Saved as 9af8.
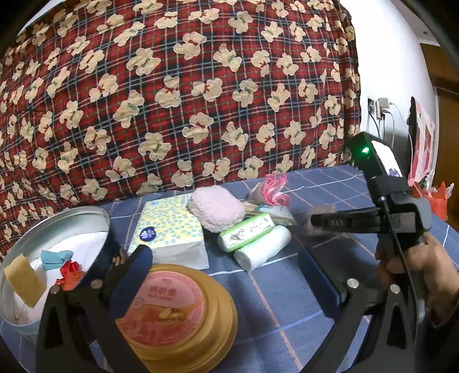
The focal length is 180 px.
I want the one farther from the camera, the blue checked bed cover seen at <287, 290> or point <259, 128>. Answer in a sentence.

It's point <259, 128>.

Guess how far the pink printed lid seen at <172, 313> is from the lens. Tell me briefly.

4.1 in.

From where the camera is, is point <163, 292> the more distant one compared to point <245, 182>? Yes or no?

No.

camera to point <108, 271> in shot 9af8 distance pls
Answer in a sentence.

The camera is 5.8 in from point <108, 271> in shot 9af8.

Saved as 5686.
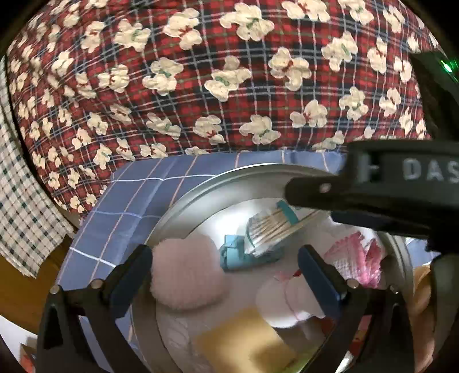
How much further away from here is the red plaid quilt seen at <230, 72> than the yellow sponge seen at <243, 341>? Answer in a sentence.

The red plaid quilt seen at <230, 72> sits 5.0 in further back.

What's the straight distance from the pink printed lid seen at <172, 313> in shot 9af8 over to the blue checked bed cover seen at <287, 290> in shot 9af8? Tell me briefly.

~5.0 in

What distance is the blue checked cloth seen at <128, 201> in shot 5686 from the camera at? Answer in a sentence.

I'd say 11.4 in.

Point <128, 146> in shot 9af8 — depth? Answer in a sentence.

It's roughly 13.7 in from the lens.

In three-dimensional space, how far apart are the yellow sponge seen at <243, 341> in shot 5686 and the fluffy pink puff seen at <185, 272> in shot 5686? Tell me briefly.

Close to 3.0 in.

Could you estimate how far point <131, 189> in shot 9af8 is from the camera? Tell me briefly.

About 15.8 in.

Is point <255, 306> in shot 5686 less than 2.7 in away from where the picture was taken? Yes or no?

No.

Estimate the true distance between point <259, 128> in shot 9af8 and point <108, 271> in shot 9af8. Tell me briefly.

Estimated: 17.6 in.

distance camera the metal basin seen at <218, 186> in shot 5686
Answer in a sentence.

That's 8.4 in.

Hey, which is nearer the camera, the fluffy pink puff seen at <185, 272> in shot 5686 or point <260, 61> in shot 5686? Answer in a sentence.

The nearer one is the fluffy pink puff seen at <185, 272> in shot 5686.

